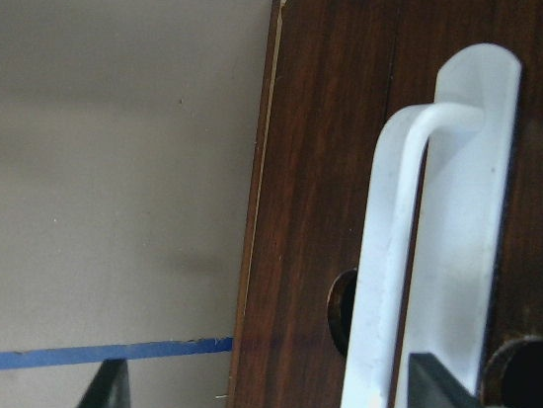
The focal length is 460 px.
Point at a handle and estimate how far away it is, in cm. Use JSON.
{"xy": [467, 125], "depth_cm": 14.2}
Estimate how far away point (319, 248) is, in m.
0.23
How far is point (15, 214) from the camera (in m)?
0.24
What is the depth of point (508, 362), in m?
0.14
